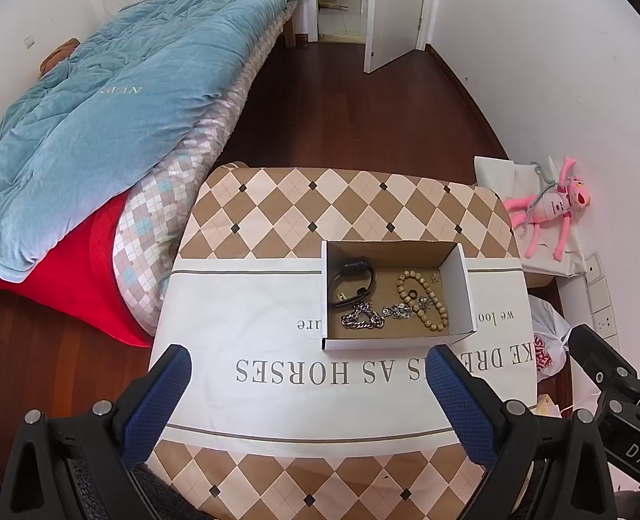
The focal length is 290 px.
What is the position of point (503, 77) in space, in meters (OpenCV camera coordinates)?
(0.890, -0.870, 0.955)

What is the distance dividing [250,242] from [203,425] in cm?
27.6

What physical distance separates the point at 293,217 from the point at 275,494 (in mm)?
405

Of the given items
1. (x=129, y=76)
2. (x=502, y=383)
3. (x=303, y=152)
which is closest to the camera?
(x=502, y=383)

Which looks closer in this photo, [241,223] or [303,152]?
[241,223]

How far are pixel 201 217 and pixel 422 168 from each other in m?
0.998

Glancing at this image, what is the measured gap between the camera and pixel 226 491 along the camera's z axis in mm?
265

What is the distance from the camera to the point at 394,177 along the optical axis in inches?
19.47

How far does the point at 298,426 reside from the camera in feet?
1.027

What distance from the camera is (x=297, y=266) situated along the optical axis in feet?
1.361

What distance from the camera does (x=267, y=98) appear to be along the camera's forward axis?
54.77 inches

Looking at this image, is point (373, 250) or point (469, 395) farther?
point (373, 250)

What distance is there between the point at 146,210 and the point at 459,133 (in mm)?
1462

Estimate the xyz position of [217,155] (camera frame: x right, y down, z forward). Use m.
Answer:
(-0.232, -0.239, 0.598)

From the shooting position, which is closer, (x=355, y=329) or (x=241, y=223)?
(x=355, y=329)

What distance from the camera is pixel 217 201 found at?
472 mm

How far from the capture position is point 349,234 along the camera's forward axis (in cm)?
44.0

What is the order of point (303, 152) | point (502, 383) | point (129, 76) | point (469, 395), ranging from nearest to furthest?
point (469, 395) → point (502, 383) → point (129, 76) → point (303, 152)

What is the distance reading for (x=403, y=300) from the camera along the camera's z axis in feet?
1.275

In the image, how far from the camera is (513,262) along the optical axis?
41.8 cm

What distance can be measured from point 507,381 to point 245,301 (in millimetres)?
404

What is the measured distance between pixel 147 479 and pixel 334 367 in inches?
11.96

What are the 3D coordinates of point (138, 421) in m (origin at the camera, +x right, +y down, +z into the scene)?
(-0.053, 0.048, 0.062)
